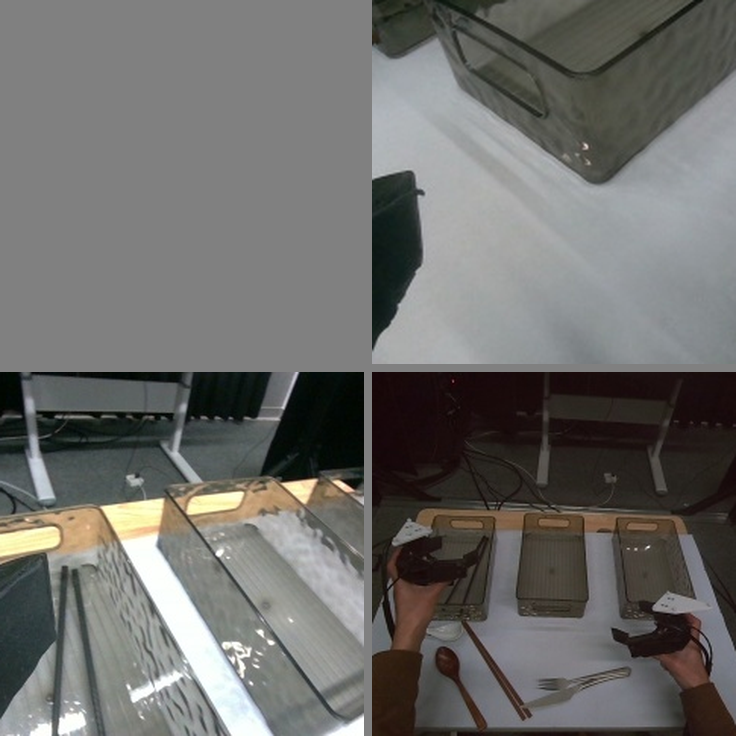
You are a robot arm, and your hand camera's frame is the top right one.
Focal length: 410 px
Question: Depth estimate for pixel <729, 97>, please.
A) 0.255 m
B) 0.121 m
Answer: A) 0.255 m

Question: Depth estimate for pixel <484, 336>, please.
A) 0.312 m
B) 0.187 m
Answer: B) 0.187 m

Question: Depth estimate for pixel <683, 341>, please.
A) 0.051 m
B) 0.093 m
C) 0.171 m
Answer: C) 0.171 m

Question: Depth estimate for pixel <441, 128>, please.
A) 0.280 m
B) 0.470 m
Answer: A) 0.280 m

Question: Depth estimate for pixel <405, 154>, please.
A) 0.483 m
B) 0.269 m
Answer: B) 0.269 m

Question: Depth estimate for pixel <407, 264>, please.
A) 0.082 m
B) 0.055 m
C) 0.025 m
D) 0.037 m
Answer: A) 0.082 m

